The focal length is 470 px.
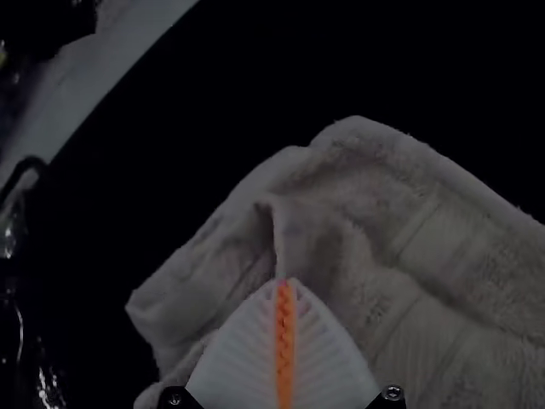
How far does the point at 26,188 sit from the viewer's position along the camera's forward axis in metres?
0.401

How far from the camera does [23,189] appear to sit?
0.402 meters
